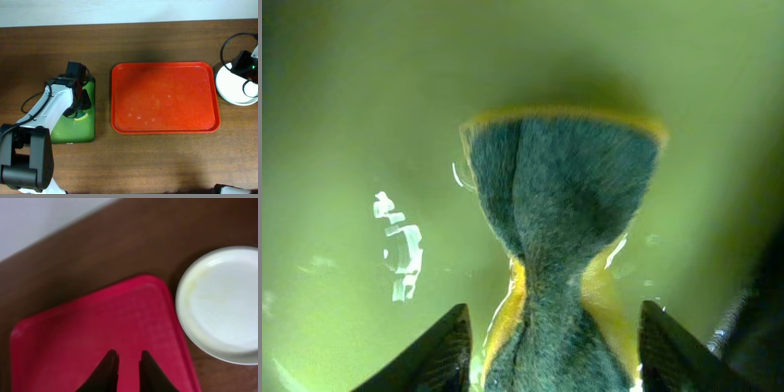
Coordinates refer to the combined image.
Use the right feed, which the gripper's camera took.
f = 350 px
Of the pair the grey-and-yellow sponge near (562, 218) and pixel (432, 218), the one farther out is pixel (432, 218).
The estimated depth of pixel (736, 323) from the camera is 114 mm.
From pixel (736, 323) to the grey-and-yellow sponge near (562, 218) it is 78 mm.
